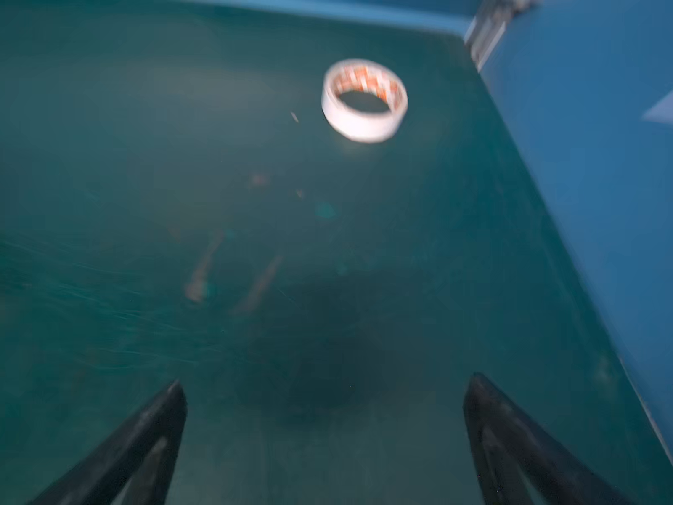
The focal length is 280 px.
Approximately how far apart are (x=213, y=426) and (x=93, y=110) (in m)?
0.29

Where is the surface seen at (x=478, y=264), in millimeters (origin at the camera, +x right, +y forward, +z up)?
(125, 264, -8)

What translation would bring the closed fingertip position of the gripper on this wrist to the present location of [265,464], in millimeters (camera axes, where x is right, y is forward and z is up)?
(-36, 80, -75)

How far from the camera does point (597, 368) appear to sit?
0.803 ft

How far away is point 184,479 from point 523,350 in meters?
0.25

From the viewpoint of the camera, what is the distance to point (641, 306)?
25.1cm

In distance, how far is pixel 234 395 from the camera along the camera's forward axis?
18.8 centimetres

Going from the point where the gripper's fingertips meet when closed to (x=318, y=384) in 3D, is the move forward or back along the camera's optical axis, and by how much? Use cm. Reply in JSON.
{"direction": "forward", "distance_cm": 10.3}

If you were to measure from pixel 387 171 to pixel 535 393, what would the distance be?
208mm

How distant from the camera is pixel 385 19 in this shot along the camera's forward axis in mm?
410

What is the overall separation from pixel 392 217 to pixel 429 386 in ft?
0.43

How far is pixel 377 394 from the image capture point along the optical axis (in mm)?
205

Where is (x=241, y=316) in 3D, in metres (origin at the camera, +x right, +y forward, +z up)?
(-0.071, 0.208, -0.043)

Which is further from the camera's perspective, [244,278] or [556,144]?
[556,144]

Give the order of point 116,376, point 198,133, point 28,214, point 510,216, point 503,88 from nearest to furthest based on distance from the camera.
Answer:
point 116,376 < point 28,214 < point 198,133 < point 510,216 < point 503,88

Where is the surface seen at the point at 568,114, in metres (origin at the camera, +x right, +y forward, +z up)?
(0.247, 0.313, 0.139)

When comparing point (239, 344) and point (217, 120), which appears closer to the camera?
point (239, 344)

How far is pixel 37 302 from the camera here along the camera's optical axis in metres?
0.18

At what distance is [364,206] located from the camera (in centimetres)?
26.7

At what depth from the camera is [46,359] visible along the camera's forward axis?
0.17 metres

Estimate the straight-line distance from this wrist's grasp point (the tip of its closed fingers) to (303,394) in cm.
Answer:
11.0

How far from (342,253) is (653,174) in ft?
0.87

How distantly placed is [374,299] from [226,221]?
0.14 m

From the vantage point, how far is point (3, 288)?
0.18 meters

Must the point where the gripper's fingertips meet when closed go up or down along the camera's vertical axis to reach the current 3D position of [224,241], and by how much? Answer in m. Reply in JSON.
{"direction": "up", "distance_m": 0.053}

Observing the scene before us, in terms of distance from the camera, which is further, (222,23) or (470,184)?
(222,23)

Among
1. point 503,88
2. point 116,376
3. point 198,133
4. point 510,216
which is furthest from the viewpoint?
point 503,88
